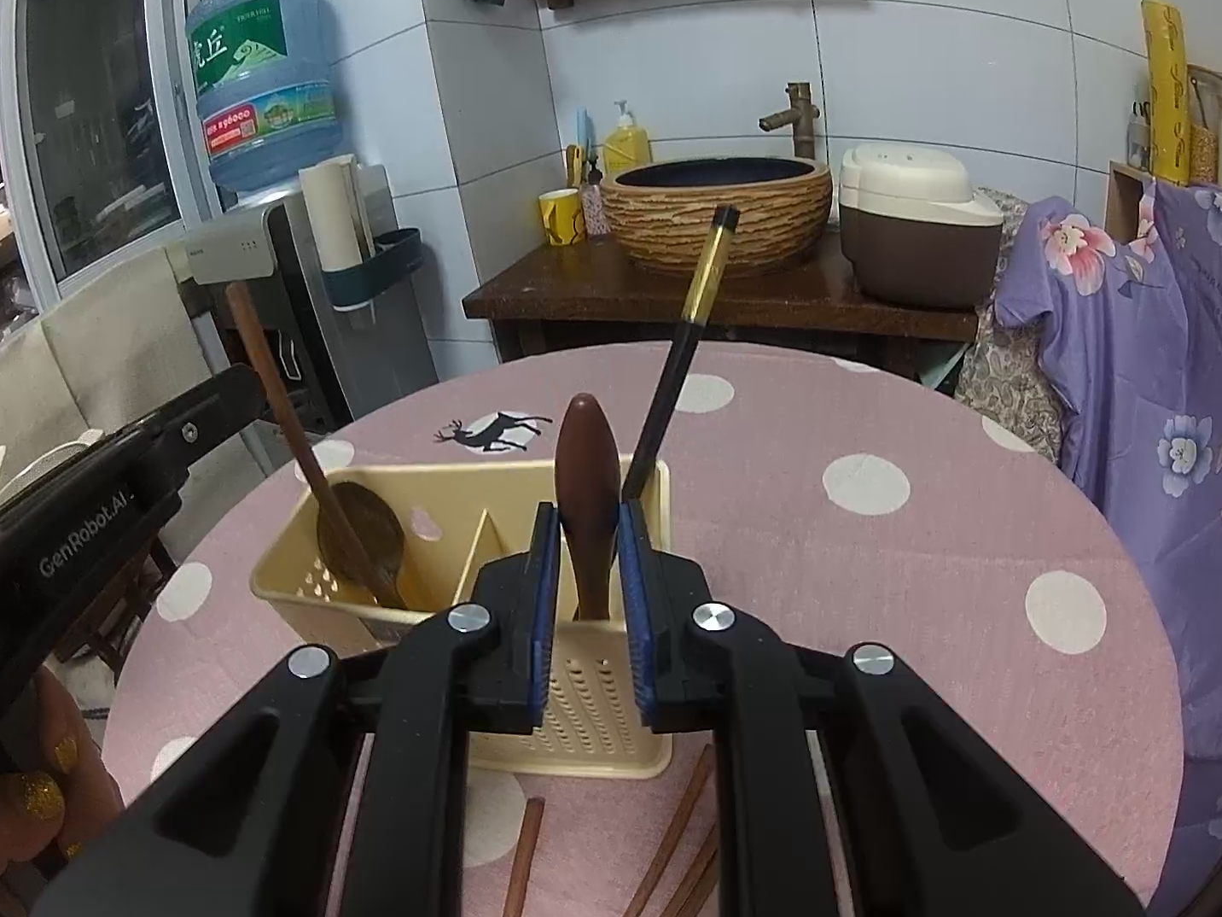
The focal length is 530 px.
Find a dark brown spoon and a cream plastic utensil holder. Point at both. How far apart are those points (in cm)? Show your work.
Dark brown spoon: pixel (588, 464), depth ≈ 11.7 cm
Cream plastic utensil holder: pixel (588, 703), depth ≈ 15.5 cm
Offset in the image plane ≈ 9.1 cm
Depth offset = 15.5 − 11.7 = 3.8 cm
Straight-line distance = √(offset in the image plane² + depth offset²) = √(9.1² + 3.8²) = 9.9 cm
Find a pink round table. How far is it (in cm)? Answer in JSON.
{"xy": [887, 558], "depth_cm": 28.7}
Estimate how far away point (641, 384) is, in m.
0.526
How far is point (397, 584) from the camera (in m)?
0.209
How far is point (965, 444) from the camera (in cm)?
35.8
